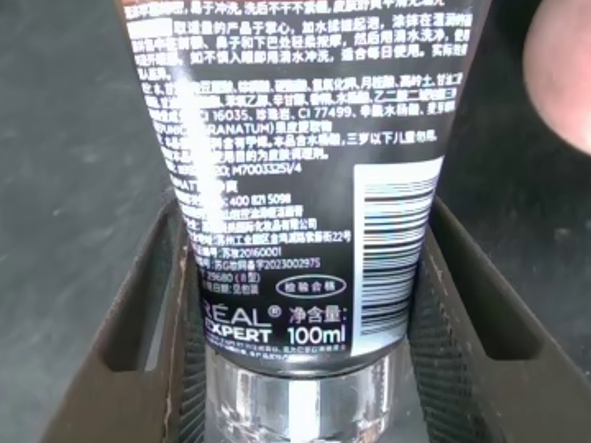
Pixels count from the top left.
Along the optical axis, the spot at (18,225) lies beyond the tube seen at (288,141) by 13.3 centimeters.
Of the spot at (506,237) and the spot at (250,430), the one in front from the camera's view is the spot at (250,430).
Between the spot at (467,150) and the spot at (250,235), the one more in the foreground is the spot at (250,235).
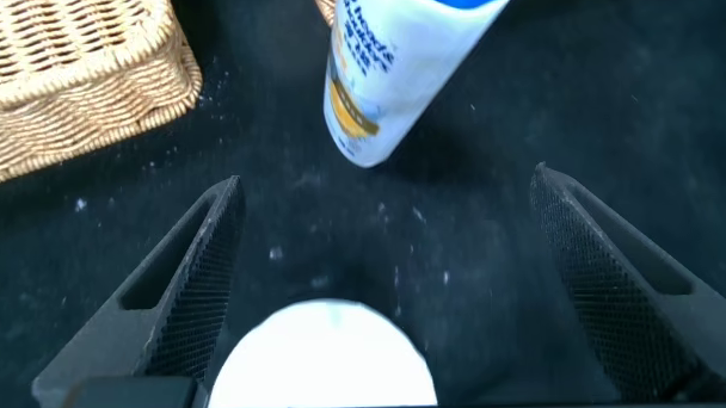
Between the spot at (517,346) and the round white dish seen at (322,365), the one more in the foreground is the round white dish seen at (322,365).
